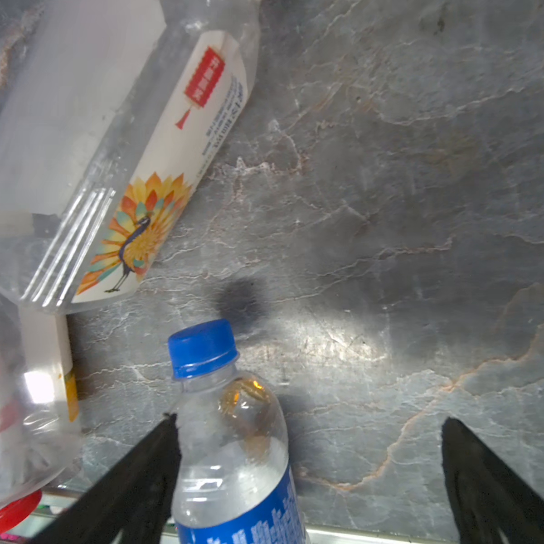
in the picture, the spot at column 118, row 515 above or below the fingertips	below
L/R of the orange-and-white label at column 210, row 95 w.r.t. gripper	left
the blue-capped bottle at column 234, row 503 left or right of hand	left
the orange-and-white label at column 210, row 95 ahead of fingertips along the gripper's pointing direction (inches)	2.7
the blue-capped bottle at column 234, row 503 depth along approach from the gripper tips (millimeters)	10
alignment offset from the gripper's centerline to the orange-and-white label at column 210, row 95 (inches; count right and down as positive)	(-1.4, -3.5)
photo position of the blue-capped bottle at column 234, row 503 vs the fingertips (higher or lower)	lower
